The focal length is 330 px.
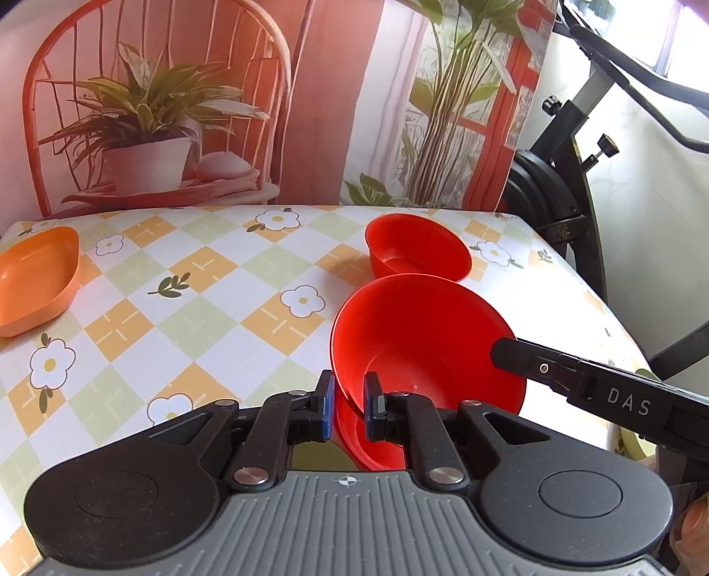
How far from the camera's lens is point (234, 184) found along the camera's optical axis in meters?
0.494

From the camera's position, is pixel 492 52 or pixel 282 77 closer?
pixel 282 77

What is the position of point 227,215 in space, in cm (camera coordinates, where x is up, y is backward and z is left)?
(10.8, -39.7, 15.5)

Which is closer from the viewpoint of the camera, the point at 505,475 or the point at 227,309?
the point at 505,475

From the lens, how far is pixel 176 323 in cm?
27.1

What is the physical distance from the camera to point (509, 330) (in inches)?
7.10

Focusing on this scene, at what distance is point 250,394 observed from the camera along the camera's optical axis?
242mm

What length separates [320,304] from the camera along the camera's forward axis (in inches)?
12.59

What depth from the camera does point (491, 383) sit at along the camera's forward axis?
184mm

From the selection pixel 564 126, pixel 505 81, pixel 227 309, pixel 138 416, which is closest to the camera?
pixel 138 416

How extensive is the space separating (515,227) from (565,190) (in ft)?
0.852

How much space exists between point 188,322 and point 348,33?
432 mm

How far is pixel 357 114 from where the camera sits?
47.8 centimetres

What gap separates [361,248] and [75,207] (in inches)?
18.24

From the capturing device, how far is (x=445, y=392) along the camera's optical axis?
0.663ft

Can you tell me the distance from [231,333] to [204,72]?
349 mm

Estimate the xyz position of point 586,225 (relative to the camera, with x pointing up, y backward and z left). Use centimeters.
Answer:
(16.8, -59.5, -54.0)

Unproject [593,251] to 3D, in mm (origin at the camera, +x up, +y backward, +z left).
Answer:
(108, -595, -556)

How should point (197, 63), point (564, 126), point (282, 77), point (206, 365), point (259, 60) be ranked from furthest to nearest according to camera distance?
point (564, 126)
point (282, 77)
point (259, 60)
point (197, 63)
point (206, 365)

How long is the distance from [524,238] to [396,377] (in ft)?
1.423

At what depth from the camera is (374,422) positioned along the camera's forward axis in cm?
10.1

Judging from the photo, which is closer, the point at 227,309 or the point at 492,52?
the point at 227,309

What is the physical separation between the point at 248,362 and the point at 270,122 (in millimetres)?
367
